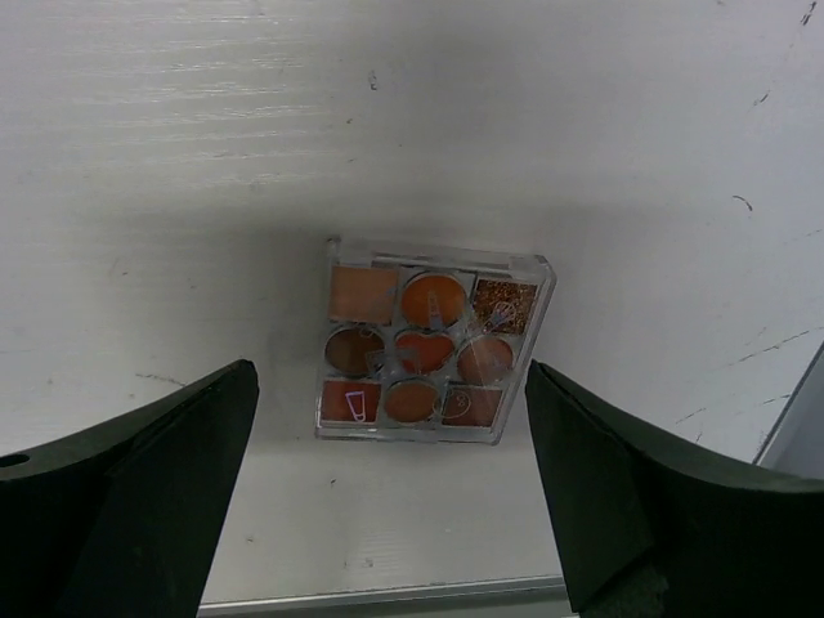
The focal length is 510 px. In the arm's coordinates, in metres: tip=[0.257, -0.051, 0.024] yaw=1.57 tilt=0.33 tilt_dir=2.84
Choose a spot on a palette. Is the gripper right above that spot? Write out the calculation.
Palette: at (430, 327)
Where the gripper would land: (389, 353)
Gap right in the picture: about 0.013 m
Gap up in the picture: about 0.009 m
Picture right, in the arm's axes = (cos(yaw), sin(yaw)) = (cos(1.57), sin(1.57)) = (0.001, 1.000)
Picture up, in the arm's axes = (-sin(yaw), cos(yaw)) = (-1.000, 0.001)
Move = gap right * picture right + gap up * picture up = 0.013 * (0.001, 1.000) + 0.009 * (-1.000, 0.001) = (-0.009, 0.013) m
Goal = tip + move = (0.257, -0.051) + (-0.009, 0.013) = (0.248, -0.038) m
Length of the move = sqrt((-0.009)^2 + 0.013^2) = 0.016 m
Lined up (within 0.02 m)? 0.016 < 0.02, so yes
